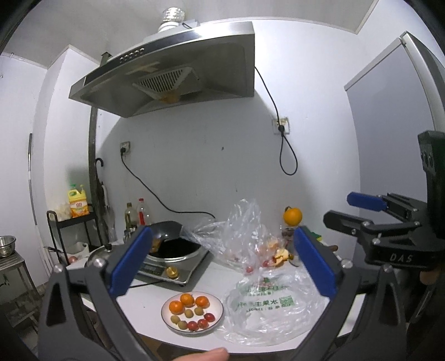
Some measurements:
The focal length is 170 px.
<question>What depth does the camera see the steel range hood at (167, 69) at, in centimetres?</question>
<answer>63.0 centimetres.</answer>
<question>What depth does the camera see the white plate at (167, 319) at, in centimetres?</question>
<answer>32.7 centimetres.</answer>
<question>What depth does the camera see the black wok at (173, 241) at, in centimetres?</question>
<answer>71.0 centimetres.</answer>
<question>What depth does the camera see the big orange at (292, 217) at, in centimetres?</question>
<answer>75.2 centimetres.</answer>
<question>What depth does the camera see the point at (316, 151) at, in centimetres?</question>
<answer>84.6 centimetres.</answer>
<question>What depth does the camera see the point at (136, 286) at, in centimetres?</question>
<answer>49.9 centimetres.</answer>
